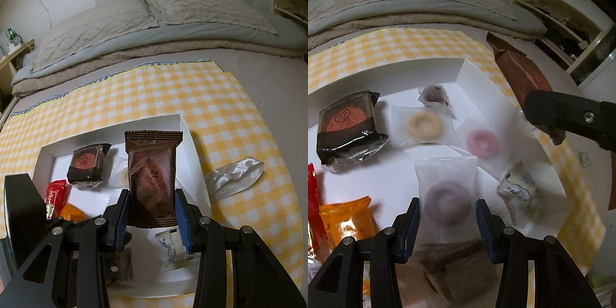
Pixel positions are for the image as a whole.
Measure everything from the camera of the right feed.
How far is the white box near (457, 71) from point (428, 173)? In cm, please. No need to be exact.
16 cm

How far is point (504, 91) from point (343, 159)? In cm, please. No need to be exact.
28 cm

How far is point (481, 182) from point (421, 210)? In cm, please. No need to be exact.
8 cm

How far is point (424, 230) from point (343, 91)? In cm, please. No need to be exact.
16 cm

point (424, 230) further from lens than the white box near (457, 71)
no

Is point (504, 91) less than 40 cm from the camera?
yes

